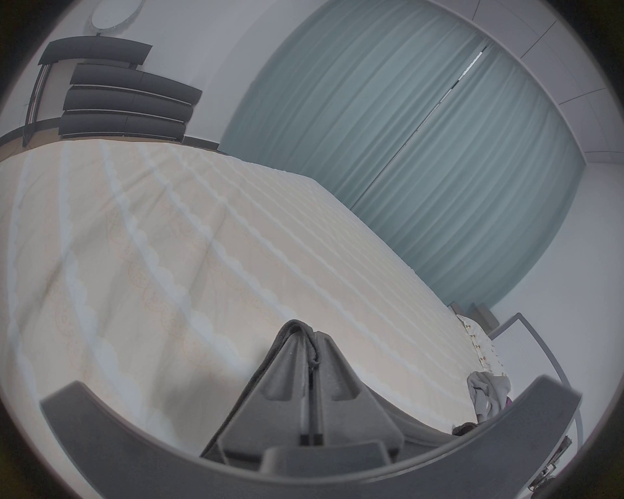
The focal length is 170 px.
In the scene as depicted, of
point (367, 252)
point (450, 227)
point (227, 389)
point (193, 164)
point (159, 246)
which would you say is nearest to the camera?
point (227, 389)

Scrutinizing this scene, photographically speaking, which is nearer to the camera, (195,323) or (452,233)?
(195,323)

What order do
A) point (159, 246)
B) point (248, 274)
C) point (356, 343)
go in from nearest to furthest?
point (159, 246), point (248, 274), point (356, 343)

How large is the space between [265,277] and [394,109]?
5.033 feet

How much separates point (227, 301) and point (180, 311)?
0.145 feet

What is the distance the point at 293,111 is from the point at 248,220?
1.558 metres

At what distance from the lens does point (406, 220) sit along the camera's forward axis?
121.6 cm

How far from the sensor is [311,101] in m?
1.176

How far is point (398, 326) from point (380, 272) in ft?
0.692

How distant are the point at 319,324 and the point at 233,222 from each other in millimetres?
188

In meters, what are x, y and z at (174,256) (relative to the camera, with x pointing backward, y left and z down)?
(-0.138, 0.136, 0.007)

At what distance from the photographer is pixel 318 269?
290 mm

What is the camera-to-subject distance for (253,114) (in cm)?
139.7

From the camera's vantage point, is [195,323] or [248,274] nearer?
[195,323]

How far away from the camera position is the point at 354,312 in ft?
0.856

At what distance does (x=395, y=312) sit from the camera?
356 millimetres

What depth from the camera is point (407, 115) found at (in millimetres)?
968

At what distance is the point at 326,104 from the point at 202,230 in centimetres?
156.0

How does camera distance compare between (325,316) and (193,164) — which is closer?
(325,316)

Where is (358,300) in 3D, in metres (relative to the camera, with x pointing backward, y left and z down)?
(-0.298, -0.088, 0.095)

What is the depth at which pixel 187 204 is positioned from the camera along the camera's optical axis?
19.9 centimetres

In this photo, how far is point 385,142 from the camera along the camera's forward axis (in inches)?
43.27

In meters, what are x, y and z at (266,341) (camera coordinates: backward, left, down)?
(-0.141, 0.041, 0.085)
